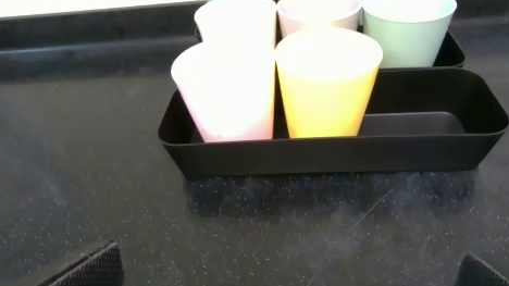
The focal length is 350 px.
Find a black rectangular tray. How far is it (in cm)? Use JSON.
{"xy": [434, 125], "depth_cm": 31.5}
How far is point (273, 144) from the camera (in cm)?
25.8
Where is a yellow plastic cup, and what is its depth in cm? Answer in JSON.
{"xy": [327, 57], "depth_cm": 27.3}
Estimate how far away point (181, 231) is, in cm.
26.1
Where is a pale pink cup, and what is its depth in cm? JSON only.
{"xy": [207, 76], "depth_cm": 26.1}
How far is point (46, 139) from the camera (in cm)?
35.4
